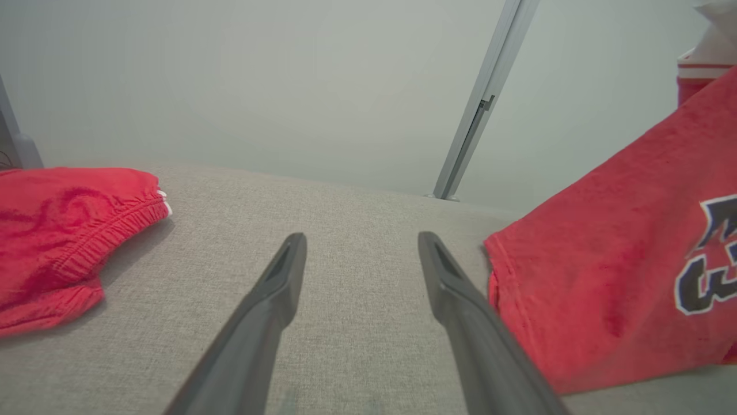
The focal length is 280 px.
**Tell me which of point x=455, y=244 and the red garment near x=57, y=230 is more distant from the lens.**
I'd go with point x=455, y=244.

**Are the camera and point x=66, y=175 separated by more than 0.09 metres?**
Yes.

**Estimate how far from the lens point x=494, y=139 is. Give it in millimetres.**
Its depth is about 693 millimetres.

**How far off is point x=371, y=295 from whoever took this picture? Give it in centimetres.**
Maybe 21.9 centimetres.

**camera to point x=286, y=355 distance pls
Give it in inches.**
6.6 inches or so.

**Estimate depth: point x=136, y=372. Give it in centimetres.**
That's 14.5 centimetres.

